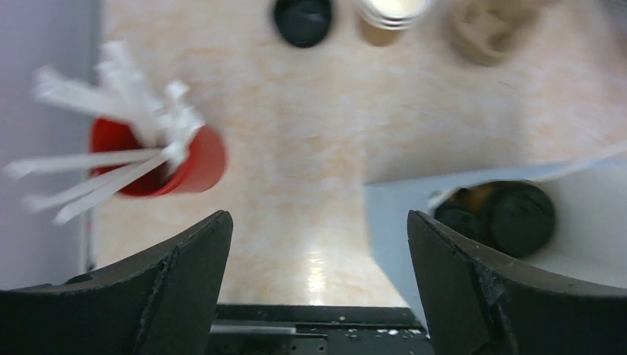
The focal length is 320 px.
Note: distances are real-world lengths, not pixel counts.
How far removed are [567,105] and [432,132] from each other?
218 millimetres

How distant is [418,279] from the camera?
0.429 ft

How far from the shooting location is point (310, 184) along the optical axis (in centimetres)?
48.0

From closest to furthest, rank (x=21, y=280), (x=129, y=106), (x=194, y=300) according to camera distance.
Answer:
(x=194, y=300) < (x=129, y=106) < (x=21, y=280)

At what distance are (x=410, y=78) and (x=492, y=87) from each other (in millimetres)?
127

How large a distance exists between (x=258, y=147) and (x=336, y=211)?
0.152 meters

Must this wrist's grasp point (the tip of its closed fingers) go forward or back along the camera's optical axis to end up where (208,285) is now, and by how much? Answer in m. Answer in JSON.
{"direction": "back", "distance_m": 0.031}

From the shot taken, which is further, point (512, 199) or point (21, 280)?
point (21, 280)

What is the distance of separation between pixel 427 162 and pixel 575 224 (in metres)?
0.194

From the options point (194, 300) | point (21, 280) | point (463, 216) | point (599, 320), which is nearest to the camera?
point (599, 320)

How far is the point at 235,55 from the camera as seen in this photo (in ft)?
1.575

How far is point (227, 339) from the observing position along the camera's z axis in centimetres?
46.8

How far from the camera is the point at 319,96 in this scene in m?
0.482

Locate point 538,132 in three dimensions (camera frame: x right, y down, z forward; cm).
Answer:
(34.0, -7.1, 48.9)

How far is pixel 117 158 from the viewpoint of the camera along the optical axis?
33.5 centimetres

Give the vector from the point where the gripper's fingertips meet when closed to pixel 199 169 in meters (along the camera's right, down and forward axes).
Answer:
(-0.138, -0.028, 0.218)

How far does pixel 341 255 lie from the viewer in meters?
0.480

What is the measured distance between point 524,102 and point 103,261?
682 mm

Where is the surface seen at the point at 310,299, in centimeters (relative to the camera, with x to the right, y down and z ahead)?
(-1.3, 18.2, 47.8)

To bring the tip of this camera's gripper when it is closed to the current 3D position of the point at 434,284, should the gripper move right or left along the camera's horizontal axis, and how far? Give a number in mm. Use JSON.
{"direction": "right", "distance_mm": 41}

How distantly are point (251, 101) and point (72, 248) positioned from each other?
37.0 cm

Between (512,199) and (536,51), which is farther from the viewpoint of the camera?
(536,51)

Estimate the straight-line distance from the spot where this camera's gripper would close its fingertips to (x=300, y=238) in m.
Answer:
0.338

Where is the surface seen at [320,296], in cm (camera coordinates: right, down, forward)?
(0.3, 17.9, 47.8)

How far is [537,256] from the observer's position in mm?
371

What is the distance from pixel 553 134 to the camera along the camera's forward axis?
0.489 m

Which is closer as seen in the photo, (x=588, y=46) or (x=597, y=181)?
(x=597, y=181)
